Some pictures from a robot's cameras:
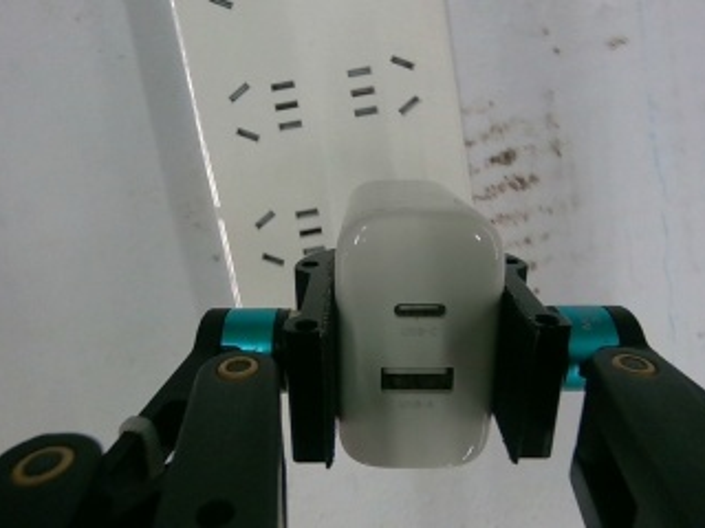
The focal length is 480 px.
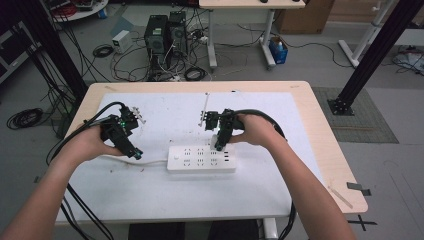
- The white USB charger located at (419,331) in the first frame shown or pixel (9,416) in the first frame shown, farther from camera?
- Pixel (9,416) in the first frame shown
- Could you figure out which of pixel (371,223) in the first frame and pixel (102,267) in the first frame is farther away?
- Pixel (102,267) in the first frame
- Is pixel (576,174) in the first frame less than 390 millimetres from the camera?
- Yes
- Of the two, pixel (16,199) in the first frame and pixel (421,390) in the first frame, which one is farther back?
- Pixel (16,199) in the first frame
